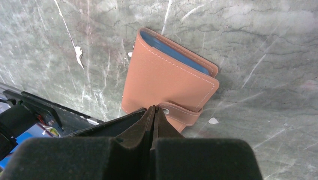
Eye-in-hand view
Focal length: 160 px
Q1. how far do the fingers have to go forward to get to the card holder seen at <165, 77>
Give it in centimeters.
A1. Roughly 1.3 cm

